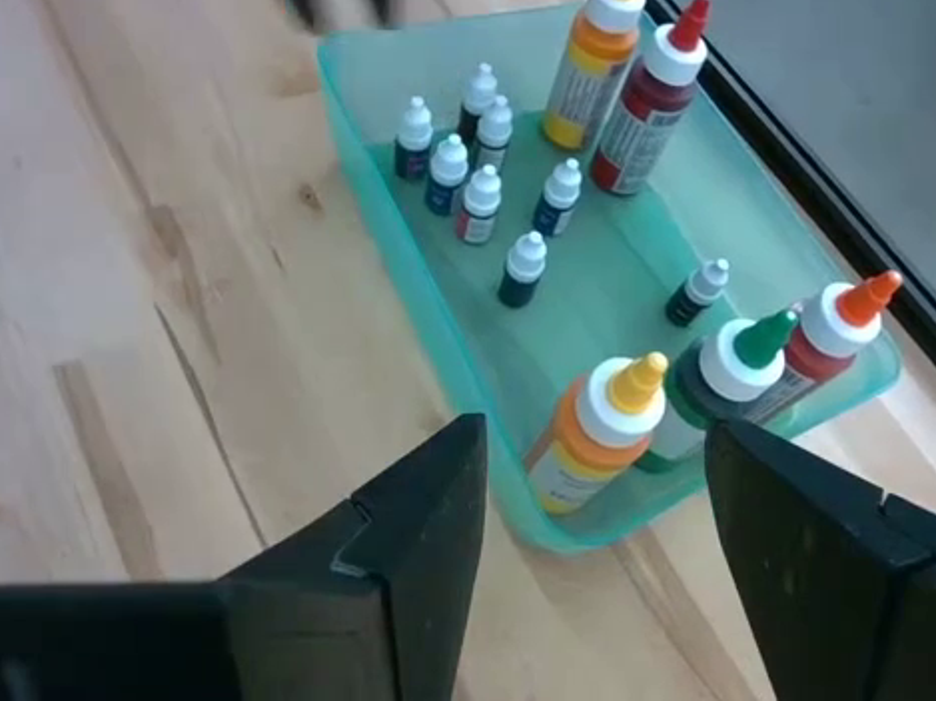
A list sorted from nearest to farthest from the camera puts the small bottle at pixel (595, 440) before the red bottle at pixel (661, 84). Is that order wrong or correct?
a) wrong
b) correct
b

Suppose a half-photo thumbnail must exclude the red bottle at pixel (661, 84). Which half, left or right, should it show?
a) right
b) left
b

Suppose the red bottle at pixel (661, 84) and the small bottle at pixel (595, 440) were aligned directly in front of the lens, one behind the other. Which would be hidden, the red bottle at pixel (661, 84) or the small bottle at pixel (595, 440)?
a) the small bottle
b) the red bottle
b

